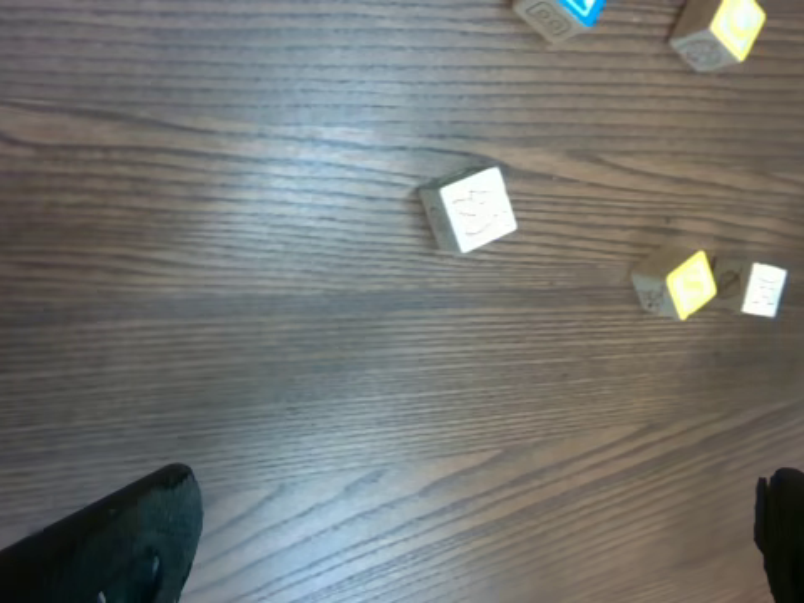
Operator: Would the yellow block at pixel (690,282) survive a crop that discards everything to the right of the gripper?
Robot: no
Operator: If the gripper sweeps from the far right of the camera view to the far left, does it pass the yellow block at pixel (690,282) before or after passing its current position?
Robot: before
